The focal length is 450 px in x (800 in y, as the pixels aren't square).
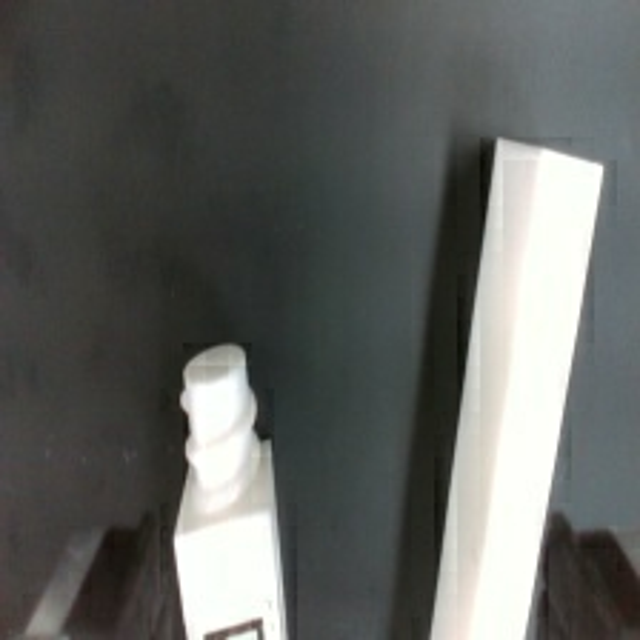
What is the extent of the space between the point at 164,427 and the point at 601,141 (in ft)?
0.567

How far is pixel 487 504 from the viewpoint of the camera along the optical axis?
15.4 centimetres

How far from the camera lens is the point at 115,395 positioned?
161 millimetres

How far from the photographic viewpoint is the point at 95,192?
150 mm

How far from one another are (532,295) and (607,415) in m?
0.074

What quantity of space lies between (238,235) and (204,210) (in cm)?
1.2

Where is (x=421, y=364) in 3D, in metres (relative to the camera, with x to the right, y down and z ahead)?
(0.037, 0.011, 0.173)

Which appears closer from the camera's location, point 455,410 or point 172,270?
point 172,270

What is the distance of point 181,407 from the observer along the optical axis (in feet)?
0.539

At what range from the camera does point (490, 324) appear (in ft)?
0.523

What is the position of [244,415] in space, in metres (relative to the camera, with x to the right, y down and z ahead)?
(-0.026, 0.018, 0.146)

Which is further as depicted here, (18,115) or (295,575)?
(295,575)

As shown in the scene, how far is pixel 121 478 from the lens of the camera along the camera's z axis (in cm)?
16.6

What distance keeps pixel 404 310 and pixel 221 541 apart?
0.079 metres

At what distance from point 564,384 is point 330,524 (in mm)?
89

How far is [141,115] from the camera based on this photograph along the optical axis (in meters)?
0.148

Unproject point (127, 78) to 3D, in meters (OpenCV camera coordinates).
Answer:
(-0.064, -0.043, 0.146)

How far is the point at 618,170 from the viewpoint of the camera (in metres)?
0.172

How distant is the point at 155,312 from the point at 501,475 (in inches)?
4.82

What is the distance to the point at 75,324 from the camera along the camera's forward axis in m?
0.156
